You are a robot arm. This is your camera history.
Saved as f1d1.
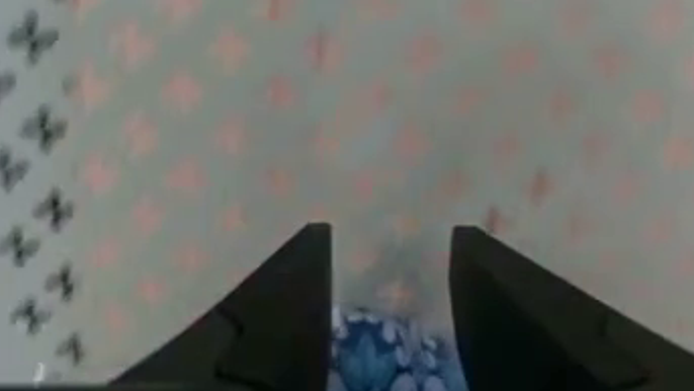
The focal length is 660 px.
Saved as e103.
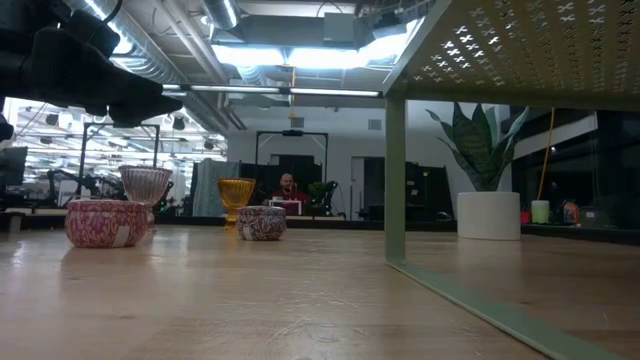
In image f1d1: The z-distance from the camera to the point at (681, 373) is 0.063 meters.
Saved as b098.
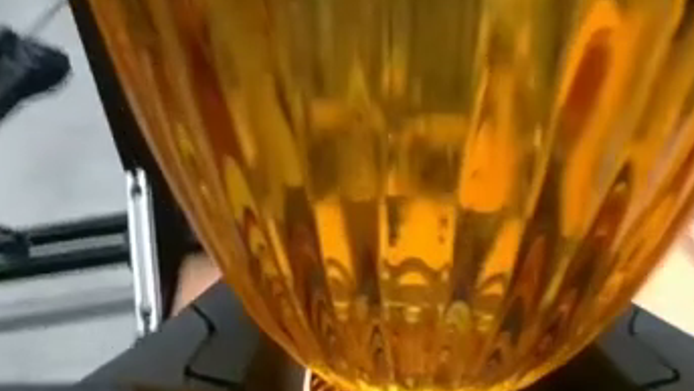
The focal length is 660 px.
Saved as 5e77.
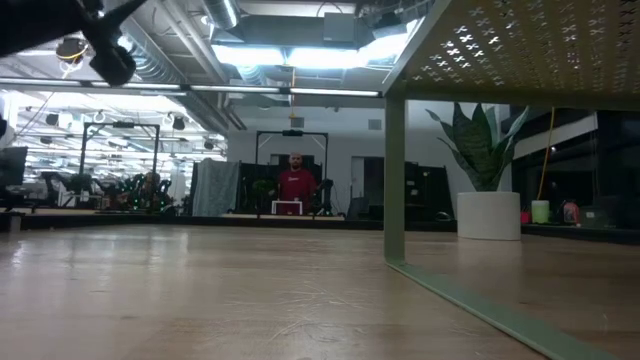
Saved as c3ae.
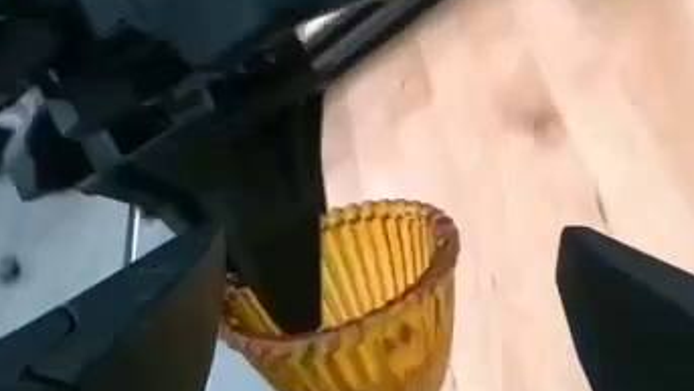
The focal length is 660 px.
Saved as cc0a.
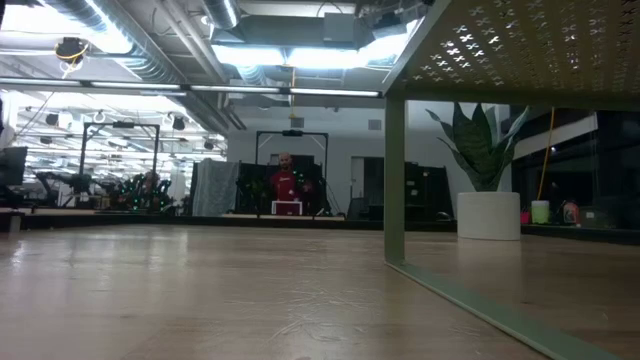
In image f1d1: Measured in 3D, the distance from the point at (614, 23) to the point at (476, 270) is 0.049 meters.
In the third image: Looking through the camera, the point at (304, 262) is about 0.063 meters away.
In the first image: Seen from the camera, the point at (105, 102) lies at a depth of 0.111 meters.
